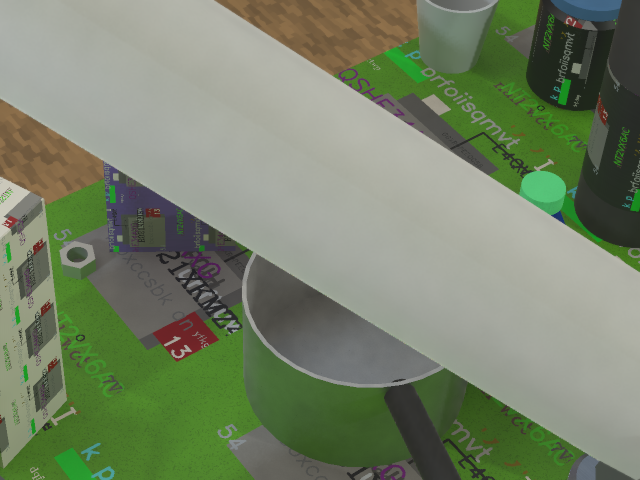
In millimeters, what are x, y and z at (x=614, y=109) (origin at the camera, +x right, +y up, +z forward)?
(223, 99, 1181)

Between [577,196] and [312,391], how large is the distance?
346 millimetres

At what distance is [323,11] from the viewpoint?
285.9 cm

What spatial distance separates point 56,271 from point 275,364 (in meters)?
0.245

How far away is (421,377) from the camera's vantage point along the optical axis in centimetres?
103.9

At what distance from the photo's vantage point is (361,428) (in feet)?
3.500

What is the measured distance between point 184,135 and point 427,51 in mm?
901

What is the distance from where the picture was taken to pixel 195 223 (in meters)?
1.212

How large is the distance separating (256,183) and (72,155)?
2.092 meters

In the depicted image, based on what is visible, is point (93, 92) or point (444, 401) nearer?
point (93, 92)

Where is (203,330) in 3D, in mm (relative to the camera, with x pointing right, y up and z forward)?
(-88, -69, 1181)

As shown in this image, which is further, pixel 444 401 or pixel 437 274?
pixel 444 401

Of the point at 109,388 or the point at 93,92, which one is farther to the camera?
the point at 109,388

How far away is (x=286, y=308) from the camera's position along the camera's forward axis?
1.195 metres

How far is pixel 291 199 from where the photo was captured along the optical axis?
518 mm

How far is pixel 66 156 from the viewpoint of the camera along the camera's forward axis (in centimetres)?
256.7

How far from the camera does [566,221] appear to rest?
1279 mm
